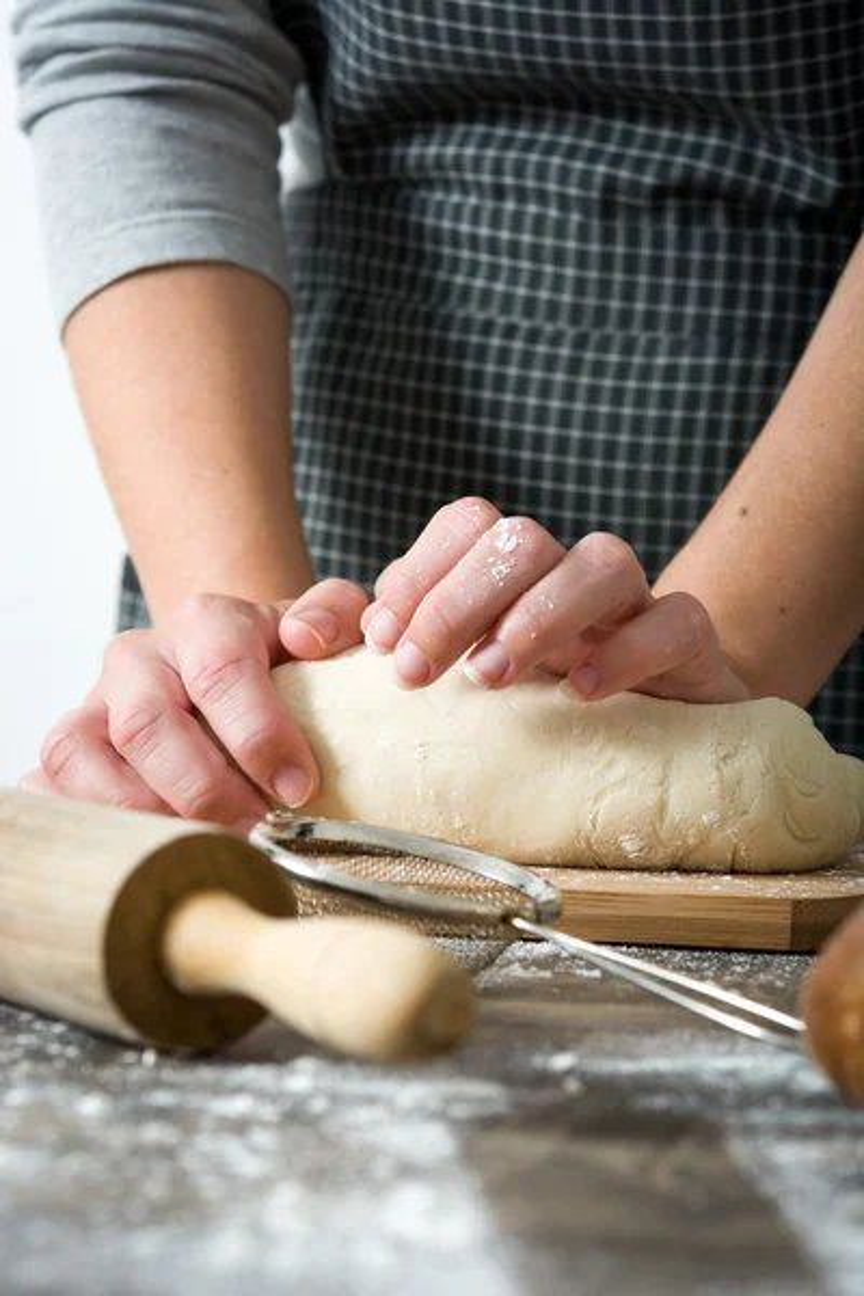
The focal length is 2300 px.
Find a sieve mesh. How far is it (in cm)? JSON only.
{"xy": [420, 880], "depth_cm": 73.6}
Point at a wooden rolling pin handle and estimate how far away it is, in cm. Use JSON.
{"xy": [325, 977], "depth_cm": 54.9}
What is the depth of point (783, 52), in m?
0.960
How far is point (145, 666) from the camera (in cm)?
80.9
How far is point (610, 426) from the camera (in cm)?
100.9
